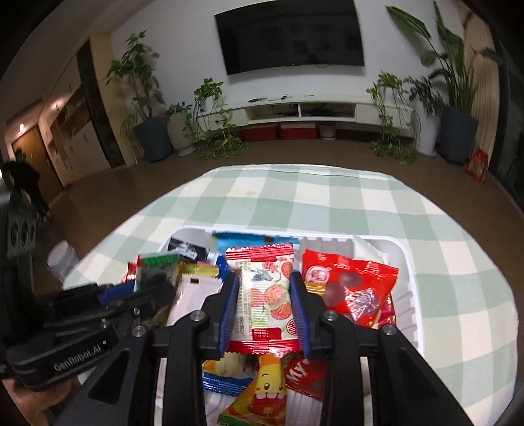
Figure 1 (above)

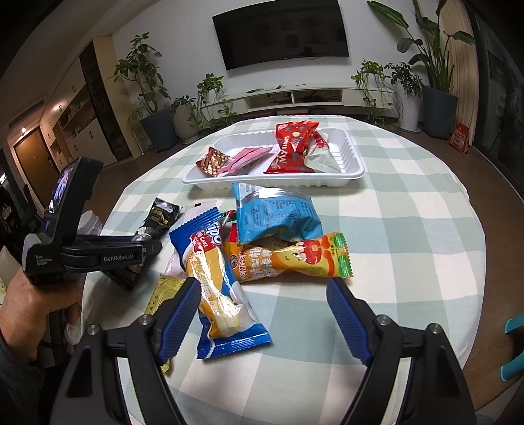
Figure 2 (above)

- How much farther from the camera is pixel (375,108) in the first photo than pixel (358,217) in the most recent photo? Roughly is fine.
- 1.1 meters
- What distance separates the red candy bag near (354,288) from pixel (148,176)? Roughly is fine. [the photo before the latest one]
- Approximately 2.3 meters
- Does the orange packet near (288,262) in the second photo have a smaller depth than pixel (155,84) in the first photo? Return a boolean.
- True
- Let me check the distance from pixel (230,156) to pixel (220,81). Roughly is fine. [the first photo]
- Approximately 0.9 meters
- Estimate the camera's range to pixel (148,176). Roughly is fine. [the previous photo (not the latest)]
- Approximately 1.9 meters
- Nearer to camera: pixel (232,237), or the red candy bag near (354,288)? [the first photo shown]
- The red candy bag near (354,288)
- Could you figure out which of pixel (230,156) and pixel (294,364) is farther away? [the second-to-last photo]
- Pixel (230,156)
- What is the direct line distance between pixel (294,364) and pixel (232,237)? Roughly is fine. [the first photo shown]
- Approximately 0.1 meters
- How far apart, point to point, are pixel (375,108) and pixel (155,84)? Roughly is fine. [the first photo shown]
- Approximately 2.3 meters
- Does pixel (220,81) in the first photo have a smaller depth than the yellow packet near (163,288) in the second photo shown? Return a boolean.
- False
